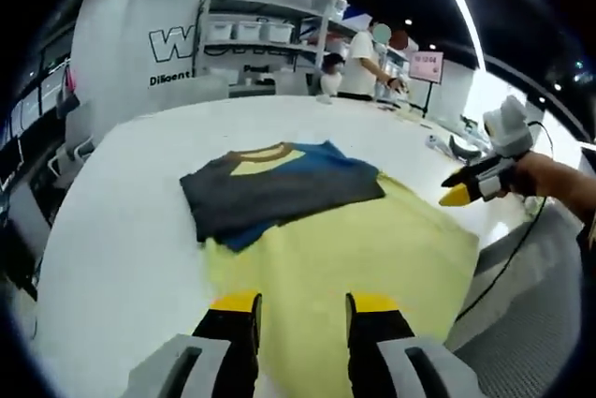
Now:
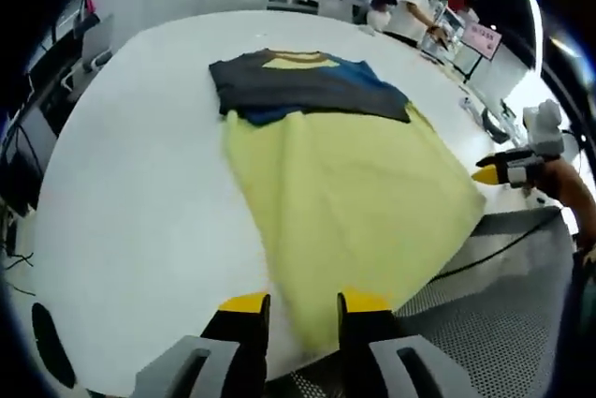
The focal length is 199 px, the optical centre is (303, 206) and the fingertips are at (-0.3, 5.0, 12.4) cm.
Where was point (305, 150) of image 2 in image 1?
[288, 267]
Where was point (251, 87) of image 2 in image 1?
[223, 204]
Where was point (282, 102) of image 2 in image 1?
[256, 219]
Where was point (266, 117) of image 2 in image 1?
[243, 239]
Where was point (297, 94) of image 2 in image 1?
[269, 204]
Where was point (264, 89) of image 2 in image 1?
[236, 205]
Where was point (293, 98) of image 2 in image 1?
[266, 211]
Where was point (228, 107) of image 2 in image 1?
[205, 233]
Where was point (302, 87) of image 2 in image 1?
[273, 194]
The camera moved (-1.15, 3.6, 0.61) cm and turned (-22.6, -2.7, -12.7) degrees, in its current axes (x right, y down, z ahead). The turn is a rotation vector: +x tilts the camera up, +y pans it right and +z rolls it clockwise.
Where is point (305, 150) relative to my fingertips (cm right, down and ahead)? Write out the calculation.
Same point in image 1: (288, 267)
Lens distortion: too large to triangulate
Depth ≈ 18.9 cm
Right of the camera ≈ 0.2 cm
Down from the camera ≈ -5.5 cm
From the fingertips = (right, down, depth) − fingertips = (0.2, -5.5, 18.9) − (-0.3, 5.0, 12.4) = (0.5, -10.5, 6.5) cm
Between the fingers? no
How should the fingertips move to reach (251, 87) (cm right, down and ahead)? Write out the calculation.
Same point in image 1: (223, 204)
Lens distortion: too large to triangulate
Depth ≈ 20.8 cm
Right of the camera ≈ -6.4 cm
Down from the camera ≈ -14.7 cm
From the fingertips = (right, down, depth) − fingertips = (-6.4, -14.7, 20.8) − (-0.3, 5.0, 12.4) = (-6.1, -19.7, 8.4) cm
Between the fingers? no
